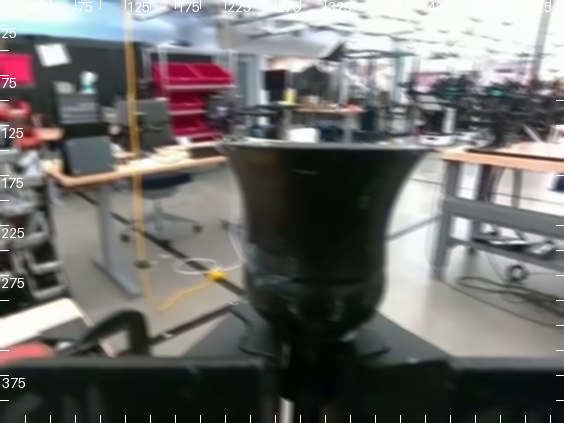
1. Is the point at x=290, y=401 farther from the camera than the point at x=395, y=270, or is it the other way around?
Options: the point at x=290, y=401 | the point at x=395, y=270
the point at x=395, y=270
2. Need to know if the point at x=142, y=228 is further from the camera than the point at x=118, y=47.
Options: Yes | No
No
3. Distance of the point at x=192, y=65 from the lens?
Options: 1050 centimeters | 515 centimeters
515 centimeters
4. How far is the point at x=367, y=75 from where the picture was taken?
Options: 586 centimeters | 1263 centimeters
586 centimeters
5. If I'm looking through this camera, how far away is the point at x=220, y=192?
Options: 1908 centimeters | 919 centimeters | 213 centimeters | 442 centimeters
442 centimeters
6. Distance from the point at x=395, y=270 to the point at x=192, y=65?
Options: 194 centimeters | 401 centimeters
401 centimeters
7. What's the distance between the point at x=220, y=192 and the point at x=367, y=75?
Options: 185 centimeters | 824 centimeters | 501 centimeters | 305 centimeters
305 centimeters
